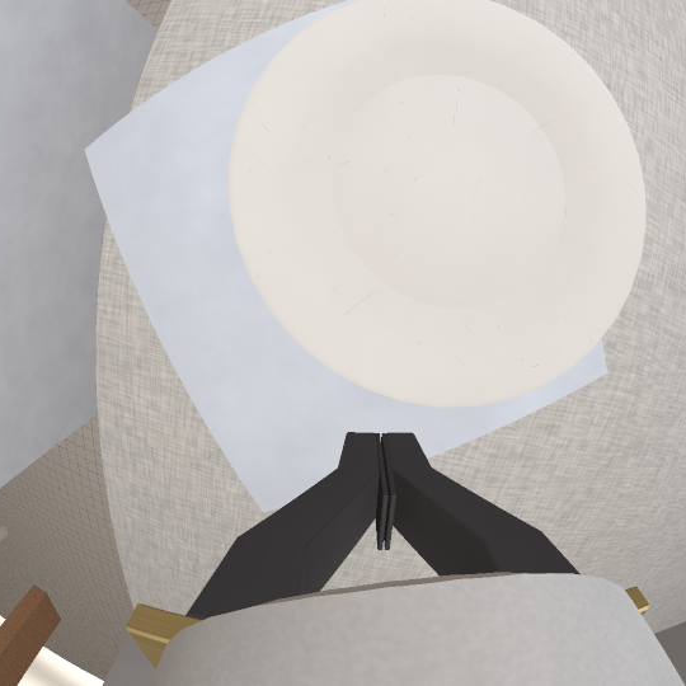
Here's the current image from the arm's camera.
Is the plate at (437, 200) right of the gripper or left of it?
right
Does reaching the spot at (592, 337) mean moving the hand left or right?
right
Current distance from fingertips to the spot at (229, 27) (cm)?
24.3cm
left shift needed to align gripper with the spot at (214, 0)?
yep
